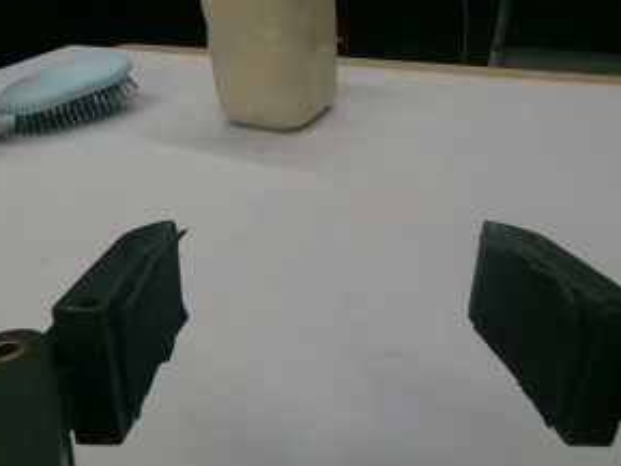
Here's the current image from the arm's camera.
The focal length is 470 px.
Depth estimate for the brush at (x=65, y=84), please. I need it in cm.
Approx. 37.7 centimetres
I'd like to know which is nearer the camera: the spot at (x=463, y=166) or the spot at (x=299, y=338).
The spot at (x=299, y=338)
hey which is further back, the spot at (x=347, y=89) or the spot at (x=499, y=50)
The spot at (x=499, y=50)
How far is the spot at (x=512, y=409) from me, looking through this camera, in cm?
Approx. 16.0 centimetres
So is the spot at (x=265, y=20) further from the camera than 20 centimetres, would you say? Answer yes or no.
Yes
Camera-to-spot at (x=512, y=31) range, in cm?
Approx. 147.9 centimetres
